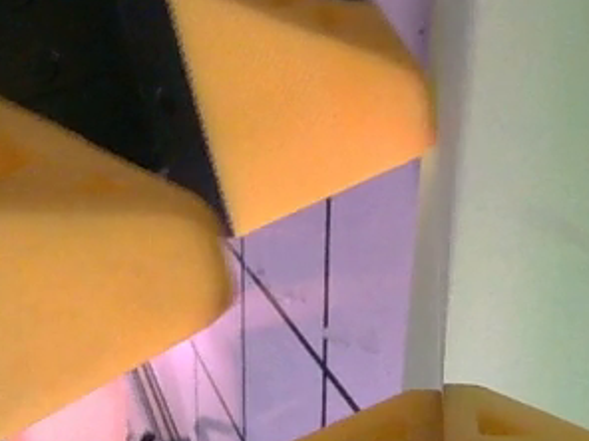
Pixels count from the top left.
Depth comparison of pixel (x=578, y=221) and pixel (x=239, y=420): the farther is pixel (x=239, y=420).
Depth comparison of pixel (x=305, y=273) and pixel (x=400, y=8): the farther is pixel (x=305, y=273).
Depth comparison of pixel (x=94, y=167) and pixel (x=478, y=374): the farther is pixel (x=478, y=374).
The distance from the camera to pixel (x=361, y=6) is 151 mm.
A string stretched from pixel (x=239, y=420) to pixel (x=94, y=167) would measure 346 mm.
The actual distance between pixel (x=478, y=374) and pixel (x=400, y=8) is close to 97 mm.
